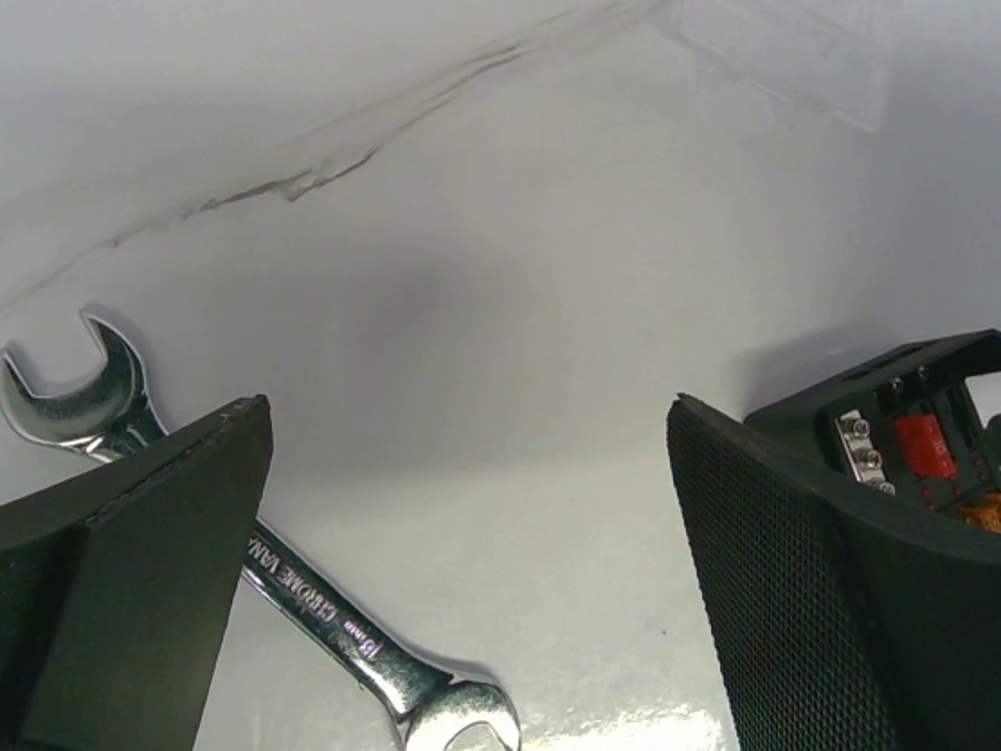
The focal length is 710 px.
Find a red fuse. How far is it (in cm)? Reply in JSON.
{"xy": [919, 431], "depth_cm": 21.8}
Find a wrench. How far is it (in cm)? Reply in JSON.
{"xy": [105, 418], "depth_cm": 18.3}
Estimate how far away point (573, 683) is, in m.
0.205
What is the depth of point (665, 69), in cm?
25.0
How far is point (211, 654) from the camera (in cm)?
11.9
